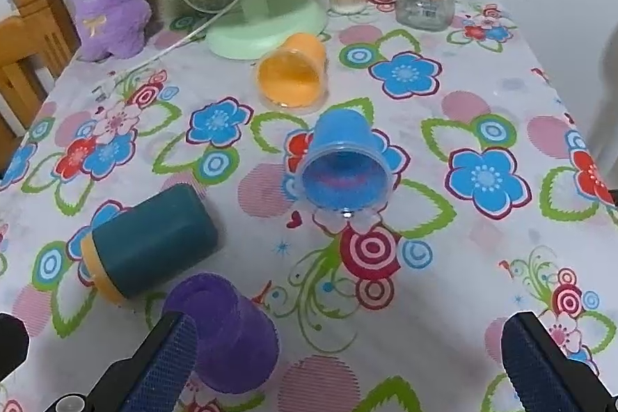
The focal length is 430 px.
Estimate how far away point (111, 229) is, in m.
0.311
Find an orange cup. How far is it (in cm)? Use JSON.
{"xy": [291, 72], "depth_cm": 45.2}
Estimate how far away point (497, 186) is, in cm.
38.2
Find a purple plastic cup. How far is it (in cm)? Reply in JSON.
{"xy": [238, 339], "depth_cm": 23.8}
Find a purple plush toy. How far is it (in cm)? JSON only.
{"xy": [110, 9], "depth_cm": 51.4}
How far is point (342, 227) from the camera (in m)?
0.366
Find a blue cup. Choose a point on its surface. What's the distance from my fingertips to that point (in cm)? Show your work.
Where the fingertips would meet: pixel (352, 319), depth ~ 12.9 cm
Blue cup: pixel (342, 175), depth ~ 39.3 cm
Forward = object depth - fingertip depth = 39.3 - 12.9 = 26.4 cm
Right of the fingertips ~ -0.7 cm
Down from the fingertips ~ -6.0 cm
Total distance = sqrt(forward**2 + right**2 + down**2) = sqrt(26.4**2 + (-0.7)**2 + (-6.0)**2) = 27.1 cm
